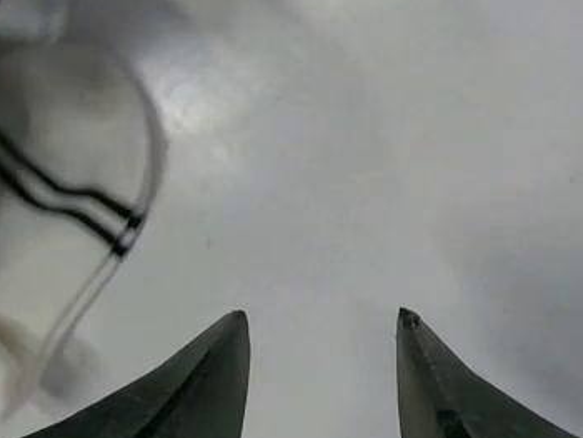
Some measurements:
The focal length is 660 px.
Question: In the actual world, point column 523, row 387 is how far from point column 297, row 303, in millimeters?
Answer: 90

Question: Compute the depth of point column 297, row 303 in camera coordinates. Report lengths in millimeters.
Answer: 248

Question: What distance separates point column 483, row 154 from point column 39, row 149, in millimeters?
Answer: 169

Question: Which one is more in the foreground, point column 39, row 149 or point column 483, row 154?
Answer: point column 483, row 154

